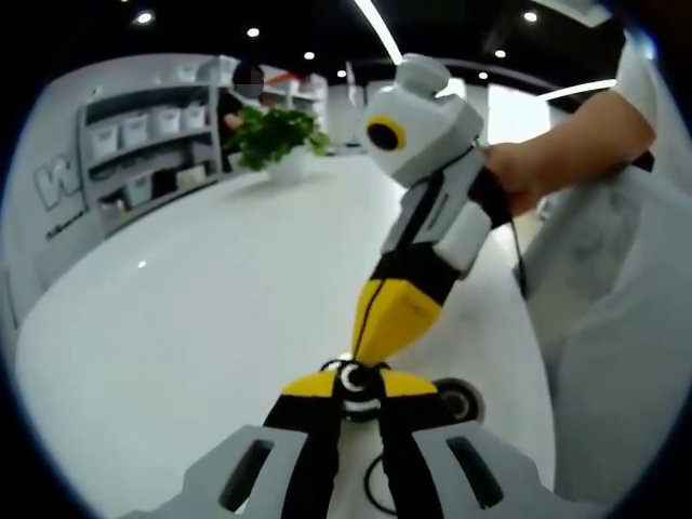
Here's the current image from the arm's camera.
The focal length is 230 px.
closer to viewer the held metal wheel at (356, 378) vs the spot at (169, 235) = the held metal wheel at (356, 378)
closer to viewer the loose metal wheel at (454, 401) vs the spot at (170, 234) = the loose metal wheel at (454, 401)
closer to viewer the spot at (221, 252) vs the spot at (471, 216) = the spot at (471, 216)
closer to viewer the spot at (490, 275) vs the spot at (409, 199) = the spot at (409, 199)
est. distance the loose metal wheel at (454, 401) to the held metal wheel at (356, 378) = 5.8 cm
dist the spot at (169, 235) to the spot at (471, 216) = 58.6 cm
